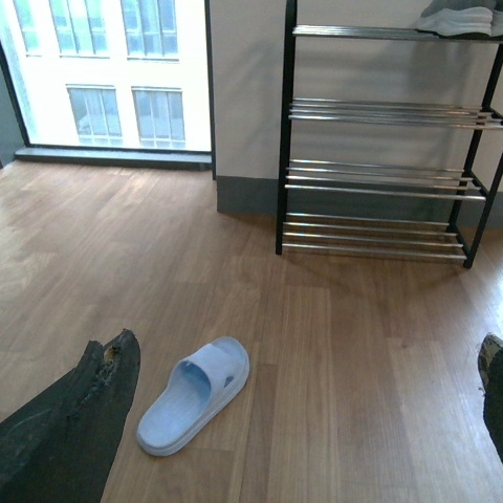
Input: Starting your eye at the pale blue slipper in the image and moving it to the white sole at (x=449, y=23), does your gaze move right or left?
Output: right
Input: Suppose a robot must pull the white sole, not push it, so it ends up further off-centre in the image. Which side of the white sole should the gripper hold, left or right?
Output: right
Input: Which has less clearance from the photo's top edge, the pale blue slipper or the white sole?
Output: the white sole
